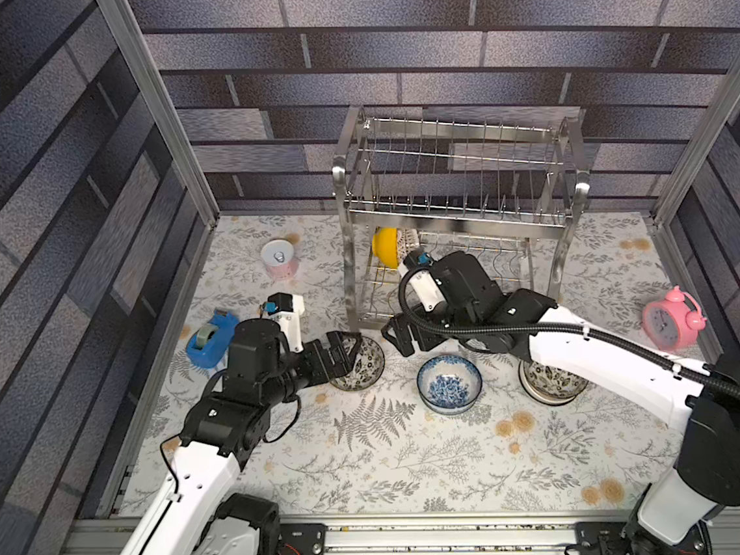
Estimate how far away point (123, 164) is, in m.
0.92
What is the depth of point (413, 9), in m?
0.89
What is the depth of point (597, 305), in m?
1.06
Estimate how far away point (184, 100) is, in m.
1.02
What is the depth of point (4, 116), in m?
0.63
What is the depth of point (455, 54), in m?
0.95
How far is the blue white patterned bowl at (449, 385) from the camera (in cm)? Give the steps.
Edge pixels: (417, 385), (481, 385)
Physical size ≈ 12.0 cm
Apparent size = 481 - 417 = 64 px
Focal length ≈ 470 px
Depth = focal length × physical size / apparent size = 470 × 12.0 / 64 = 88.1 cm
